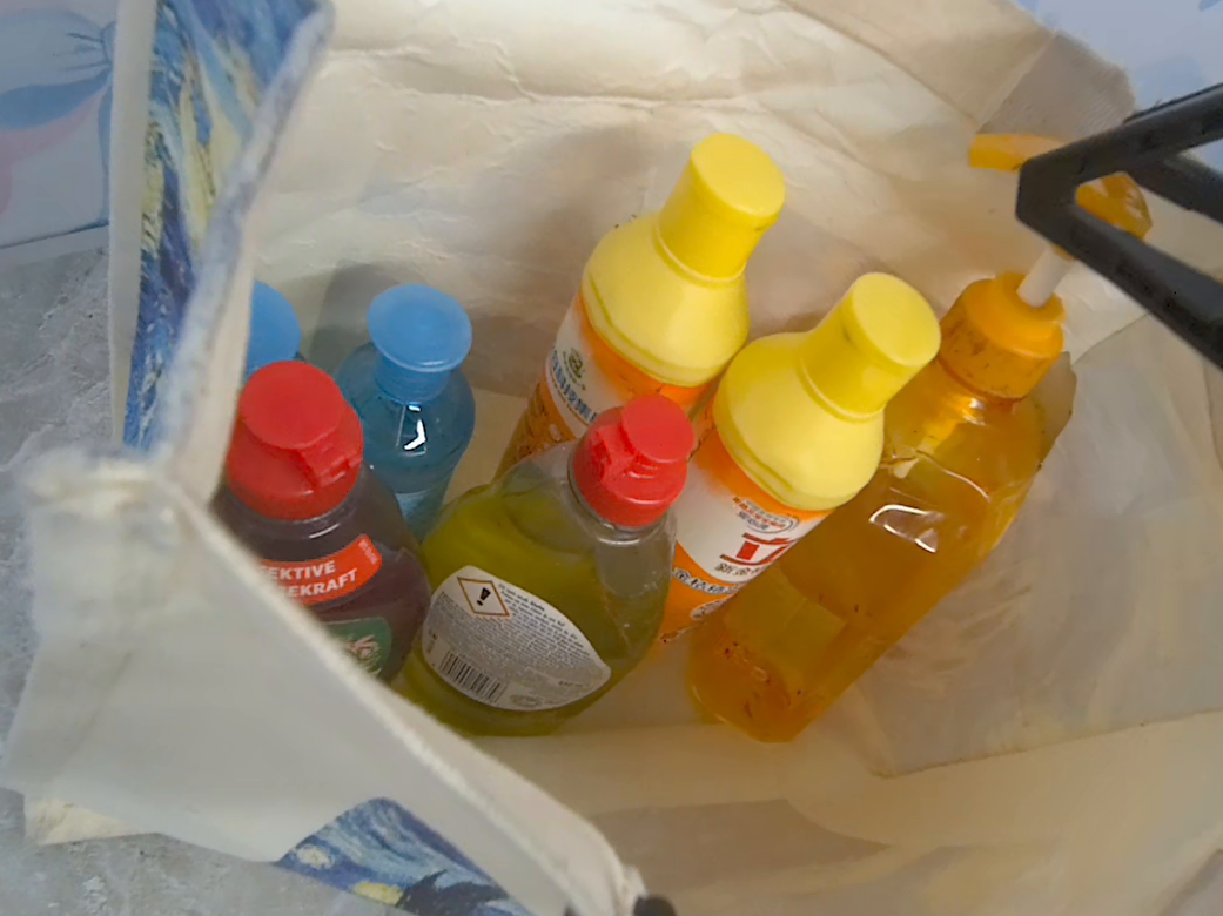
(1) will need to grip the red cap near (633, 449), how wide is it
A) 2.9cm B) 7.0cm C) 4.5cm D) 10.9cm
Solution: A) 2.9cm
